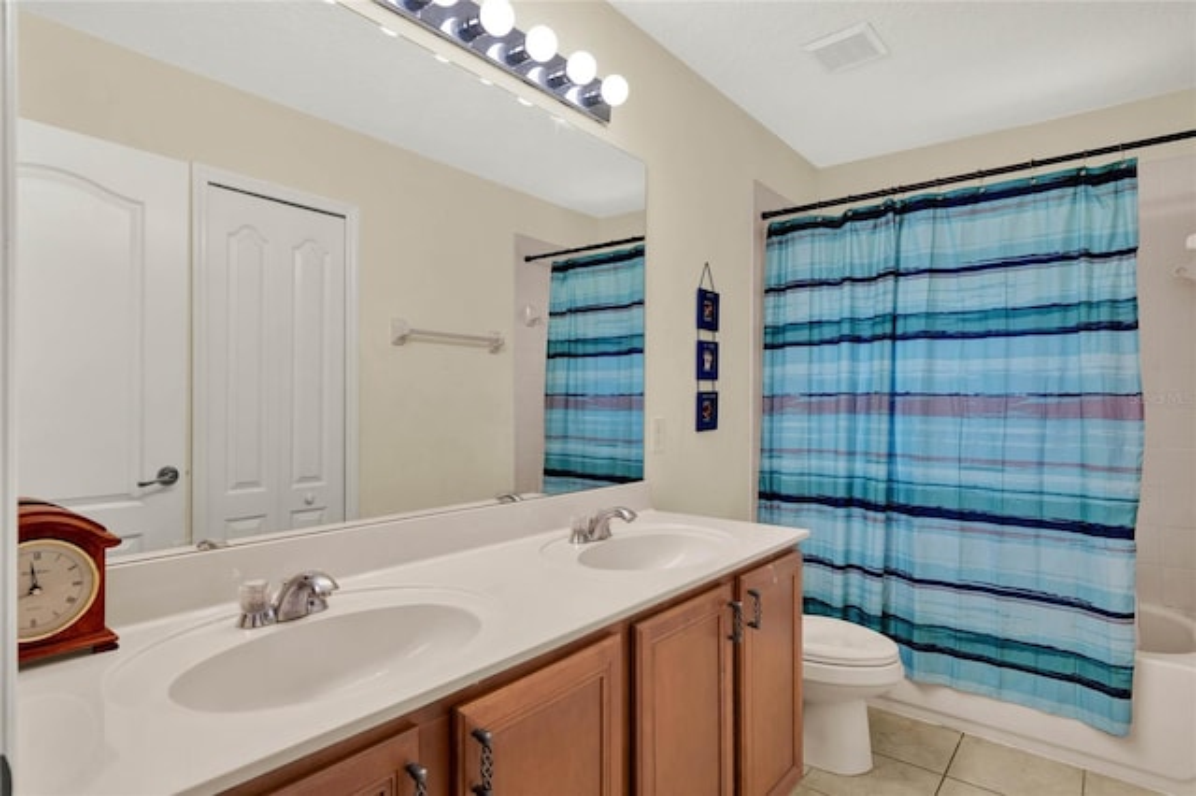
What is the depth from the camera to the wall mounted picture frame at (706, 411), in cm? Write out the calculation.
Opposite edges: (706, 390), (706, 431)
Physical size parallel to the image plane ~ 15.4 cm
Apparent size = 431 - 390 = 41 px
Focal length ~ 650 px
Distance from the camera = focal length * physical size / apparent size = 650 * 15.4 / 41 = 244.1 cm
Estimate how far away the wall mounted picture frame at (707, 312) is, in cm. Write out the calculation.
Opposite edges: (707, 289), (707, 331)
Physical size parallel to the image plane ~ 15.8 cm
Apparent size = 331 - 289 = 42 px
Distance from the camera = focal length * physical size / apparent size = 650 * 15.8 / 42 = 244.5 cm
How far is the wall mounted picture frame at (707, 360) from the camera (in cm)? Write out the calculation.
Opposite edges: (707, 340), (706, 381)
Physical size parallel to the image plane ~ 15.2 cm
Apparent size = sqrt((707 - 706)**2 + (381 - 340)**2) = 41 px
Distance from the camera = focal length * physical size / apparent size = 650 * 15.2 / 41 = 241.0 cm
